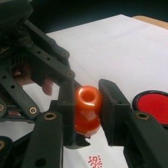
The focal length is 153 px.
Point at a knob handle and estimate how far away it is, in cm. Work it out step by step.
Position in the image: (87, 100)
Opposite edges: (88, 85), (88, 136)
Span in the image = 136 - 85 = 51 px
Actual span ≈ 3.1 cm
Distance from the camera = focal length * actual span / span in the image = 153 * 3.1 / 51 = 9.3 cm
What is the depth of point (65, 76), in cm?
13.1
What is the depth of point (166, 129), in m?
0.180
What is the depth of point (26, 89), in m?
0.282
